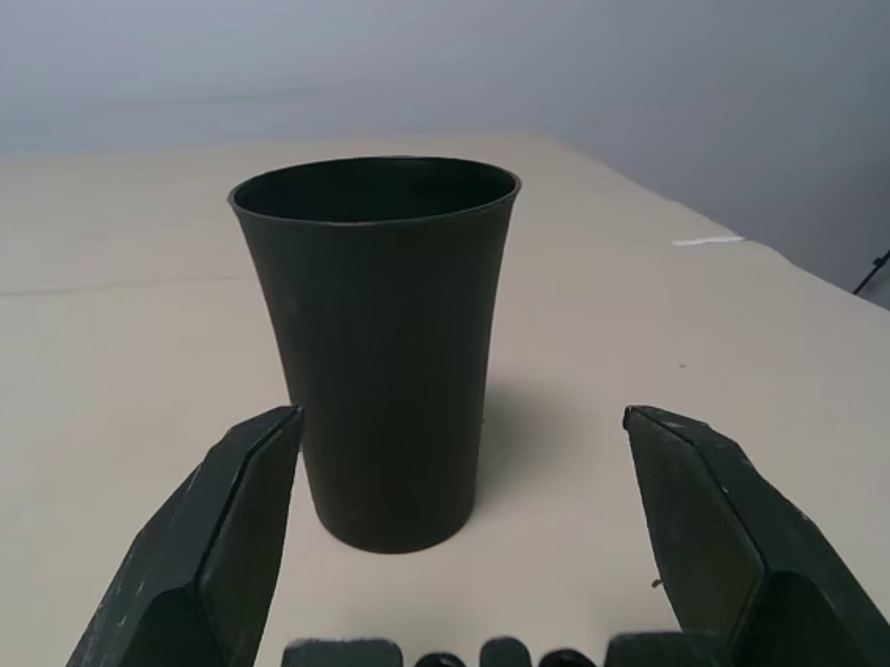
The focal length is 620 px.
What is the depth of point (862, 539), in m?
0.211
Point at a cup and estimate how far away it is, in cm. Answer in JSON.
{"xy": [374, 350], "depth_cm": 17.2}
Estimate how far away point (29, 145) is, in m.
1.063
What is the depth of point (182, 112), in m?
1.059
